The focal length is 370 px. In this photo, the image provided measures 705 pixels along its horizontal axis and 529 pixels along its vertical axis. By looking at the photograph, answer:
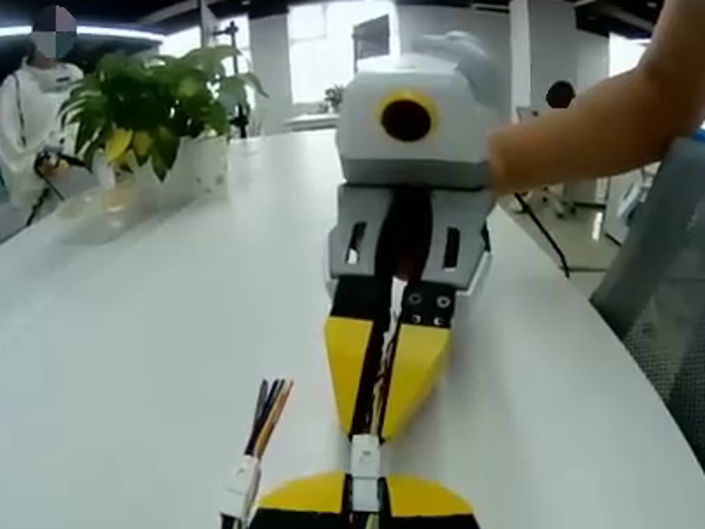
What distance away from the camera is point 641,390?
17.3 centimetres

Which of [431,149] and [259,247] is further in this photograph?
[259,247]

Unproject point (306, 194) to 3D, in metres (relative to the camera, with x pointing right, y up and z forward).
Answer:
(-0.077, 0.117, 0.603)

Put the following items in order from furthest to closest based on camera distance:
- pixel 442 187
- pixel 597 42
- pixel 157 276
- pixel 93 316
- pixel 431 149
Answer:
pixel 597 42
pixel 157 276
pixel 93 316
pixel 442 187
pixel 431 149

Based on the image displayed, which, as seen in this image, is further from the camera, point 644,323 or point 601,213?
point 601,213

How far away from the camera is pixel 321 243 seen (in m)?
0.403

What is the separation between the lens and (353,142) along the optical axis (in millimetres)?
177

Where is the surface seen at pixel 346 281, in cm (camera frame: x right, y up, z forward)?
(-0.3, -0.8, 16.5)

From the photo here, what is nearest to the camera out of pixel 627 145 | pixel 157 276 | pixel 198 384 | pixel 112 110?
pixel 198 384

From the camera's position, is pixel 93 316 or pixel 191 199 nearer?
pixel 93 316

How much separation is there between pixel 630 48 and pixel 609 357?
6.229 meters

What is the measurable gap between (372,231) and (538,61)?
17.084 ft

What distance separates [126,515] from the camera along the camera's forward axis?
0.402 feet

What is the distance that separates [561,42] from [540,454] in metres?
5.529

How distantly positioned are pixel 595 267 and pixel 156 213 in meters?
2.418

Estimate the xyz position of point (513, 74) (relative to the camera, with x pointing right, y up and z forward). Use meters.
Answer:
(2.247, 2.795, 4.408)

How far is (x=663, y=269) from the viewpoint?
21.0cm

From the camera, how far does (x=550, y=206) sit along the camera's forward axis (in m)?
3.108

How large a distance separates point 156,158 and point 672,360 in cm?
68.8

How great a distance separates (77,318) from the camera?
0.963 ft

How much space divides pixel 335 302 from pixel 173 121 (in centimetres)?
55.3

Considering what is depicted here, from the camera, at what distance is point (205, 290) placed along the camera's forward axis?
12.73 inches

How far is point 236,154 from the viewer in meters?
1.242
